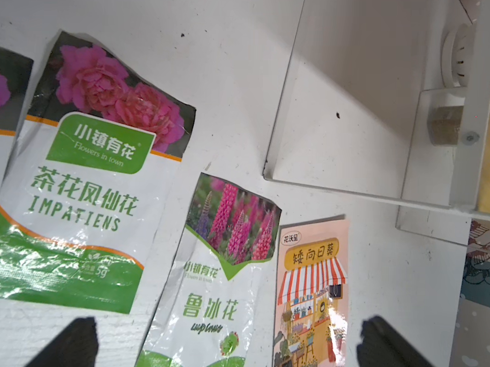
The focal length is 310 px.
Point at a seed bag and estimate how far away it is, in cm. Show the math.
Location: (106, 130)
Endpoints: (12, 160), (161, 211)
Span in the image = sqrt((161 - 12)^2 + (211 - 160)^2) = 157 px
Physical span ≈ 9.6 cm
Distance = focal length * physical span / span in the image = 310 * 9.6 / 157 = 19.0 cm
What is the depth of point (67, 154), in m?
0.187
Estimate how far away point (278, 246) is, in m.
0.309
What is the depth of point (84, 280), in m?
0.200
